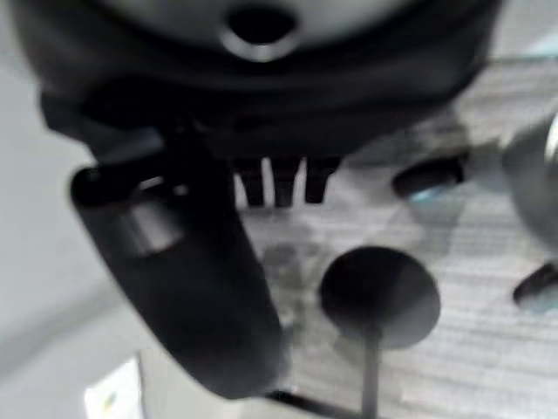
What's the depth to pixel [379, 111]? Roughly is fine. Write numbers in words.
Answer:
six centimetres
depth of pixel [384, 214]
Roughly is fine. Write numbers in words.
Answer:
sixty-five centimetres
Depth check: is pixel [152, 27] in front of pixel [487, 360] from the camera's point of view? Reply YES or NO.
Answer:
YES
If you measured straight from pixel [379, 111] to pixel [461, 259] with a ruler, what would you get? Roughly is fine. Write numbers in words.
Answer:
sixty-eight centimetres
how far away is pixel [411, 17] from the camera in this shot
Roughly is fine. Write numbers in words.
Answer:
four centimetres
Looking at this photo, what's the depth of pixel [461, 259]? Roughly is fine. Write numbers in words.
Answer:
sixty centimetres
So how far away from us is pixel [480, 389] in this picture? Roughly is fine. Write numbers in words.
Answer:
sixty-four centimetres
How far do you reckon pixel [411, 17] is from pixel [152, 27]? Roughly is fine. Write numbers in words.
Answer:
seven centimetres
